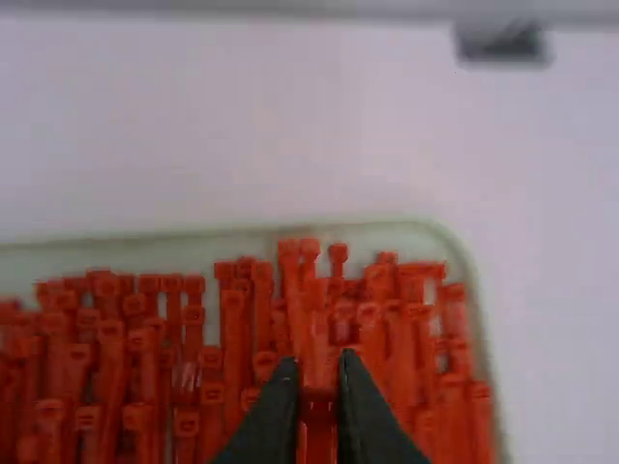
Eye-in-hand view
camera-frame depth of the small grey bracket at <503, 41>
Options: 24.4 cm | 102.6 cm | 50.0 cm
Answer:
24.4 cm
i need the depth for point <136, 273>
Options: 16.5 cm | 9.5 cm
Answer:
16.5 cm
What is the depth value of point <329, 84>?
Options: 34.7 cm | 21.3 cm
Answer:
21.3 cm
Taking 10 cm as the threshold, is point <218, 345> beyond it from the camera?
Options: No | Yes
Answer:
Yes
